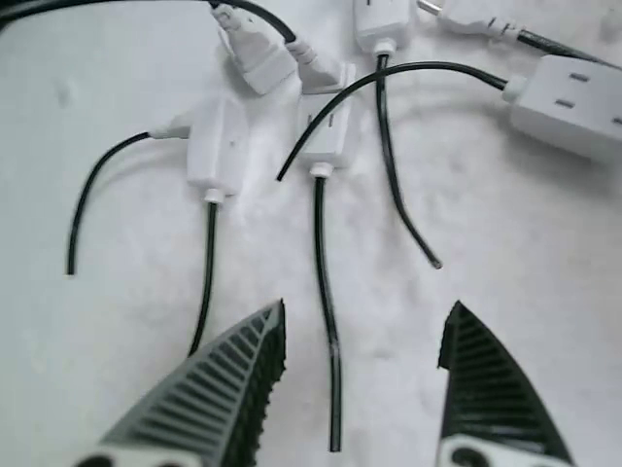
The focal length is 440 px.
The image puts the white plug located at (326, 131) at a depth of 20.3 cm.
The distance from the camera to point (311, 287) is 21.2 cm.
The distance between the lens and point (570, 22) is 18.6 cm.
